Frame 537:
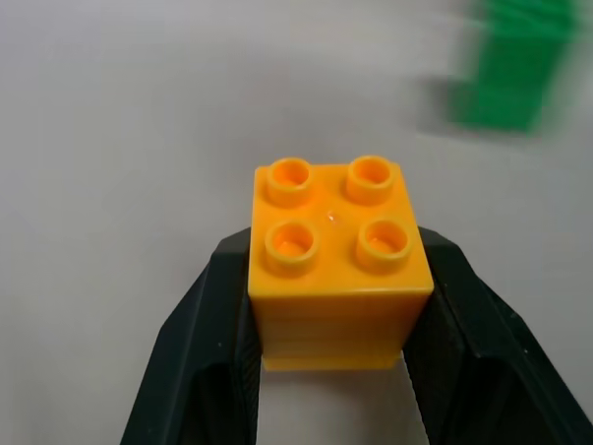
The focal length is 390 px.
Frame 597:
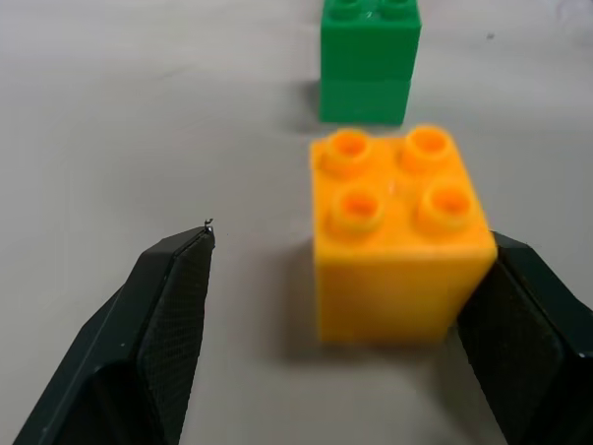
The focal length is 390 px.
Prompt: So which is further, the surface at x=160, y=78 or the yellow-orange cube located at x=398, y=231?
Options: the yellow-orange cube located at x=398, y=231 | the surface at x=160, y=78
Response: the surface at x=160, y=78

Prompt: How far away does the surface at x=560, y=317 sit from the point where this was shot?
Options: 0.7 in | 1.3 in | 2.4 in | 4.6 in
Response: 2.4 in

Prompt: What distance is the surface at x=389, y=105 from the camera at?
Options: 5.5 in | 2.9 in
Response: 5.5 in

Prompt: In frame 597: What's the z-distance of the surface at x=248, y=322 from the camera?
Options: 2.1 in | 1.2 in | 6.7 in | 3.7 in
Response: 3.7 in

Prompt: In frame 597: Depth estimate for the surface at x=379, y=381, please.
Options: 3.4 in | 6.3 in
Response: 3.4 in

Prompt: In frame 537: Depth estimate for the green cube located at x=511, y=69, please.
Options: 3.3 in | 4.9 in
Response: 4.9 in

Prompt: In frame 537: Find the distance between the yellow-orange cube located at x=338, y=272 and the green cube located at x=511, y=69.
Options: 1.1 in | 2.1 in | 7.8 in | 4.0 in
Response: 4.0 in

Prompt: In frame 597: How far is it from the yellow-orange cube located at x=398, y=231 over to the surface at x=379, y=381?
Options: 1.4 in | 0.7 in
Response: 1.4 in

